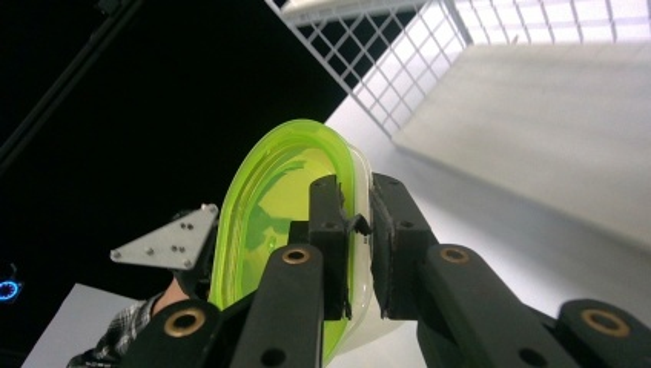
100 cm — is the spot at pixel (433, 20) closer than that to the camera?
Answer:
Yep
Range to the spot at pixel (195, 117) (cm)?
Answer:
Approximately 105.0 cm
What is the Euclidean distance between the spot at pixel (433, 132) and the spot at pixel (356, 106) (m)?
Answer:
Approximately 0.192 m
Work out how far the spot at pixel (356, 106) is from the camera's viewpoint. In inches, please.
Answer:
Approximately 20.6 in
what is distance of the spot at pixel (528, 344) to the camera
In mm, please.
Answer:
Approximately 48 mm
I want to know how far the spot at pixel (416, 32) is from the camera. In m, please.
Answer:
Approximately 0.520 m
